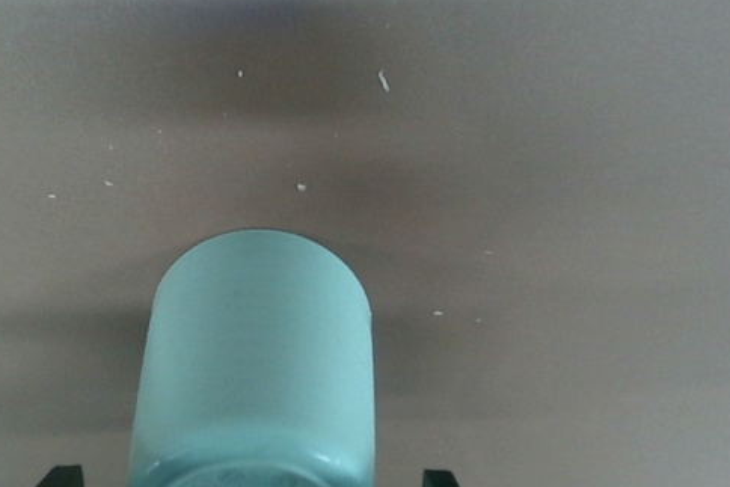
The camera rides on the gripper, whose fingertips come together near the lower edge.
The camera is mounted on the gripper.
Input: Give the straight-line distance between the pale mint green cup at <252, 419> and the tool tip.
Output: 51 millimeters.
